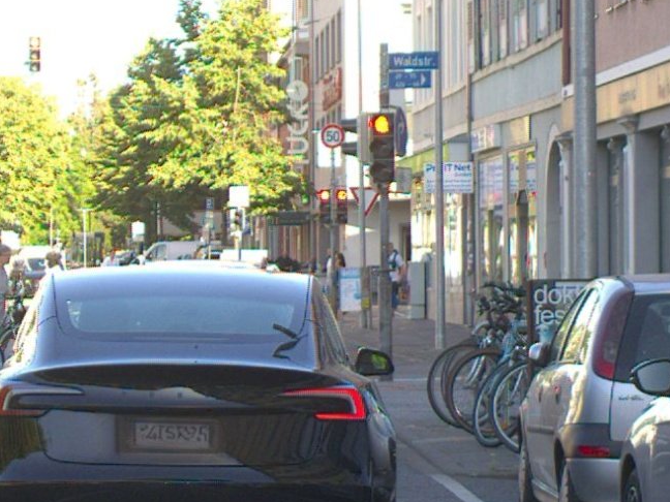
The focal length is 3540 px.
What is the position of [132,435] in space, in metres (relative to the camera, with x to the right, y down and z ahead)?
(-0.79, 0.72, 13.81)

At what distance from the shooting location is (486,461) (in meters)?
25.1

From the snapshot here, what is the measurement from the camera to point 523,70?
66.6 metres

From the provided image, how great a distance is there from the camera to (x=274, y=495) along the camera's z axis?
1417 centimetres

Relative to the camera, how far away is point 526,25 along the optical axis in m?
66.4

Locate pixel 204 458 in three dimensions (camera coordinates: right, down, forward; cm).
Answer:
(-52, 82, 1414)

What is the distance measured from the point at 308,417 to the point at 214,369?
0.51 m

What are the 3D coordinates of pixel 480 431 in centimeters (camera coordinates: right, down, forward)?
(117, 144, 2850)

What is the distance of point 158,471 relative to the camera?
14163 millimetres

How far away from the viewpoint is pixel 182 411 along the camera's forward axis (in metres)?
14.2

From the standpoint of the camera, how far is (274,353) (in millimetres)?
14269

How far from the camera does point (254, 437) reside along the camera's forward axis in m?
14.3

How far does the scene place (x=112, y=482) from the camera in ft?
46.5
